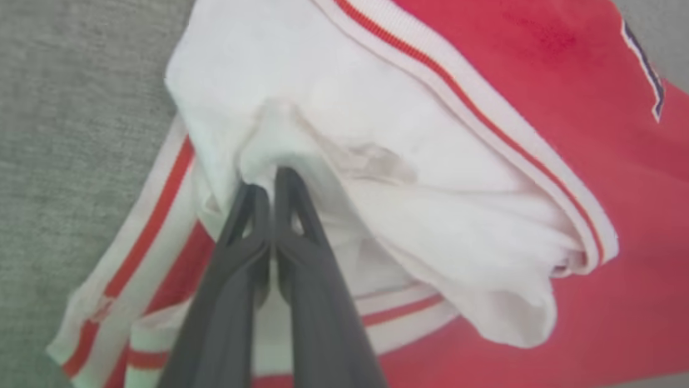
Going straight from pixel <675, 38> to the white sleeve located at <344, 141> covers 22 cm.
Going straight from pixel <8, 151> to pixel <463, 344> covers 15 cm.
Going straight from pixel <587, 357> to pixel <654, 131> covers 11 cm.
Going straight from pixel <616, 206> to pixel <389, 116> covers 12 cm.
